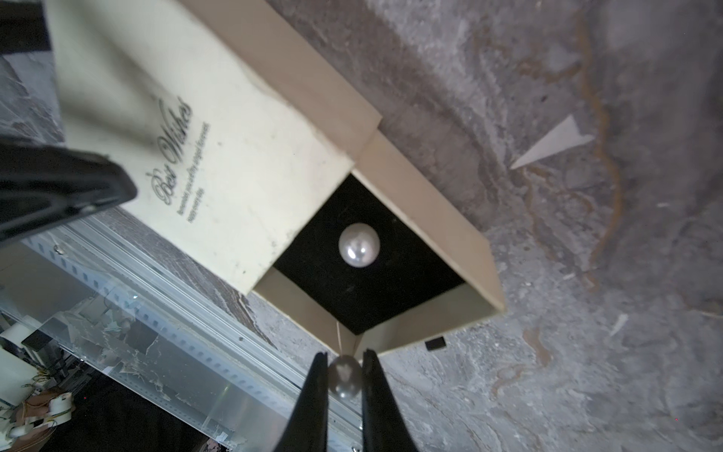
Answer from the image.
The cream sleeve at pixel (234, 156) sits 7.1 centimeters from the camera.
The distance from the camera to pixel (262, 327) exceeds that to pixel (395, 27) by 12.9 centimeters.
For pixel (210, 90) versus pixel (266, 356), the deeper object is pixel (266, 356).
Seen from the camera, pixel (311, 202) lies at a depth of 7.1 centimeters.
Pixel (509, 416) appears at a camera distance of 16.9 centimeters.
